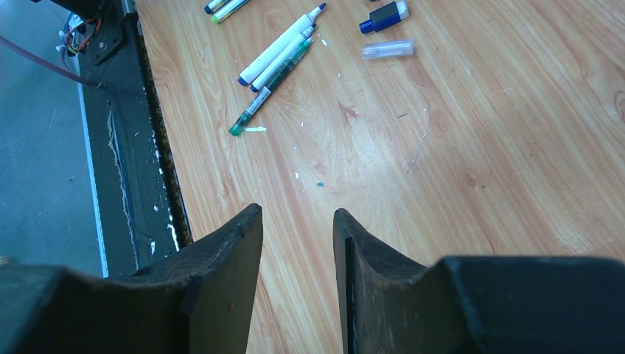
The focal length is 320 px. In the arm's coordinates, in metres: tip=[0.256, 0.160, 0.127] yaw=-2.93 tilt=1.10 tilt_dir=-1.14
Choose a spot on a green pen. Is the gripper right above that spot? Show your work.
Green pen: at (295, 57)
Spot straight below the gripper: (361, 221)
Offset right in the image ≈ -0.057 m
Offset up in the image ≈ 0.154 m
Image right, in the arm's axes = (cos(yaw), sin(yaw)) = (cos(-2.93), sin(-2.93)) = (-0.978, -0.210)
Image up, in the arm's axes = (-sin(yaw), cos(yaw)) = (0.210, -0.978)
Move = offset right × image right + offset up × image up = -0.057 × (-0.978, -0.210) + 0.154 × (0.210, -0.978) = (0.088, -0.139) m
Target = tip + move = (0.256, 0.160) + (0.088, -0.139) = (0.344, 0.021) m
Distance to move = √(0.088² + (-0.139)²) = 0.165 m
Lined up (within 0.02 m)? 0.165 ≥ 0.02, so no
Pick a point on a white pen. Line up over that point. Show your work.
White pen: at (267, 73)
Spot straight below the gripper: (361, 221)
Offset right in the image ≈ -0.086 m
Offset up in the image ≈ 0.143 m
Image right, in the arm's axes = (cos(yaw), sin(yaw)) = (cos(-2.93), sin(-2.93)) = (-0.978, -0.210)
Image up, in the arm's axes = (-sin(yaw), cos(yaw)) = (0.210, -0.978)
Move = offset right × image right + offset up × image up = -0.086 × (-0.978, -0.210) + 0.143 × (0.210, -0.978) = (0.114, -0.122) m
Target = tip + move = (0.256, 0.160) + (0.114, -0.122) = (0.370, 0.038) m
Distance to move = √(0.114² + (-0.122)²) = 0.167 m
Lined up before the move (within 0.02 m)? 0.167 ≥ 0.02, so no
